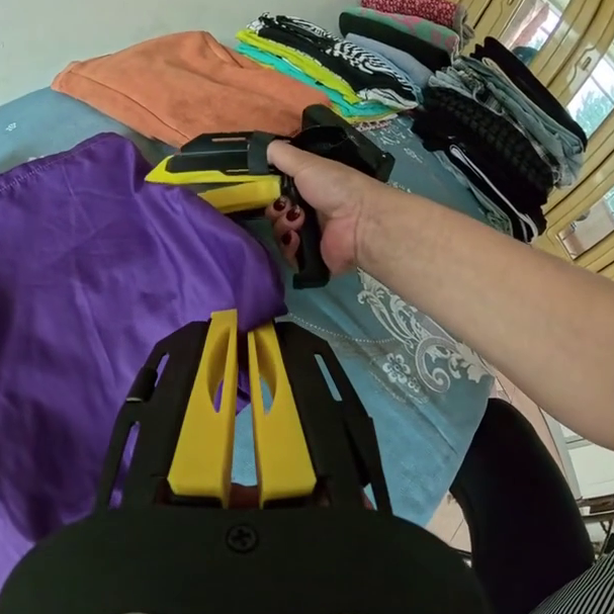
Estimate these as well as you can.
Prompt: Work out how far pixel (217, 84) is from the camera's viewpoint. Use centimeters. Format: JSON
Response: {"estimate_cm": 37.1}

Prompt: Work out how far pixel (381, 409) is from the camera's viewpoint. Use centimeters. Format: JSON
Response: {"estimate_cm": 30.4}

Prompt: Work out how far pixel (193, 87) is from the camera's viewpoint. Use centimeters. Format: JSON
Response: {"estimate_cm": 34.7}

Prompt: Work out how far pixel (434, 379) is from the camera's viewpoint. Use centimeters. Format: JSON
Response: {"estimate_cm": 36.8}

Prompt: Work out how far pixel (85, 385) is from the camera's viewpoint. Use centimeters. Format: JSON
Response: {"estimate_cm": 19.4}

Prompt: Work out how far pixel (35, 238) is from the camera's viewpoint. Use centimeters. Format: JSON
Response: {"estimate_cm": 22.0}

